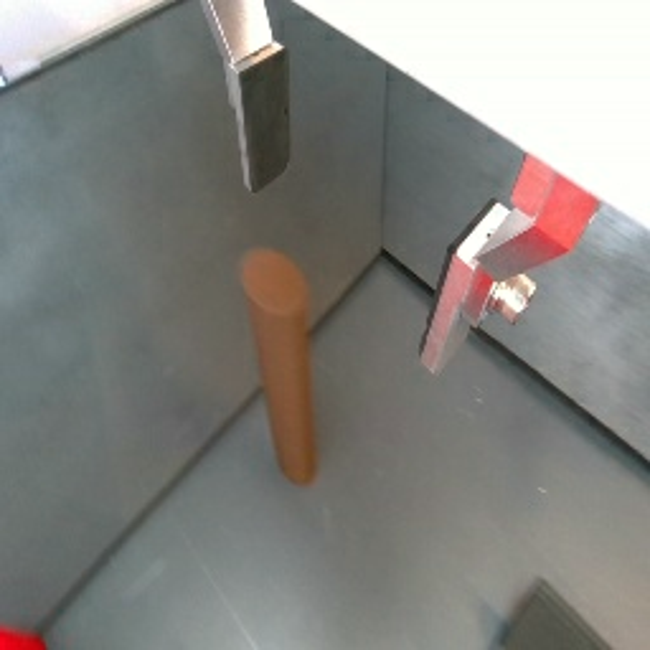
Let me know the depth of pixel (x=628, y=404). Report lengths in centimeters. about 28.4 cm
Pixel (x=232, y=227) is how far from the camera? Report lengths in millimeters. about 302 mm
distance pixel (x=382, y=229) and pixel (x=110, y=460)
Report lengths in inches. about 10.6 in
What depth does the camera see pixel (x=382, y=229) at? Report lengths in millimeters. about 382 mm
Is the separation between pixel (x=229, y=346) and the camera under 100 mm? nope
